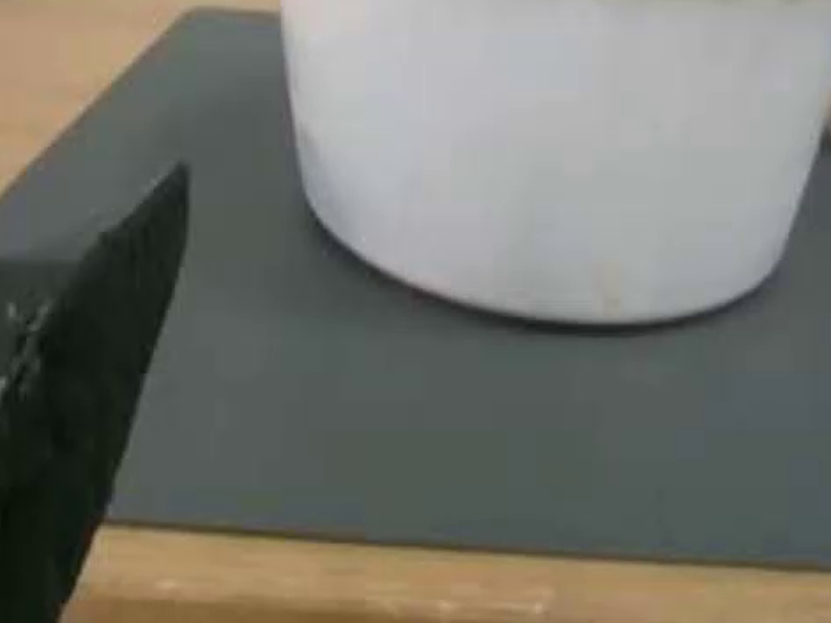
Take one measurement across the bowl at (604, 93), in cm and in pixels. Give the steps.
Real span ≈ 17.9 cm
Endpoints: (286, 66), (826, 113)
Apparent span = √((826 - 286)² + (113 - 66)²) = 542 px
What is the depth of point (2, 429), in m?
0.080
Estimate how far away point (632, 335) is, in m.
0.287
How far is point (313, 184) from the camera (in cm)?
30.1
